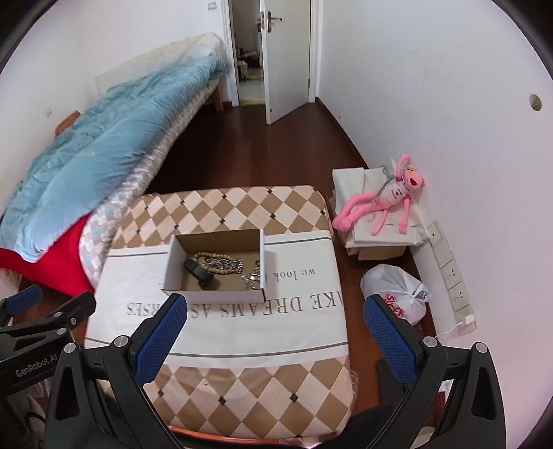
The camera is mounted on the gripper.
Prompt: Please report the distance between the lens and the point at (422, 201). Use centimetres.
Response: 72.0

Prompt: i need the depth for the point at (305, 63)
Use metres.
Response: 1.625

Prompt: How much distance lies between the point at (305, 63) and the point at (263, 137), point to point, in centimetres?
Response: 103.2

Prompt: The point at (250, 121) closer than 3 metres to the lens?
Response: Yep.

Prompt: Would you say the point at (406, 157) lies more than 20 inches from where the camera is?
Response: Yep.

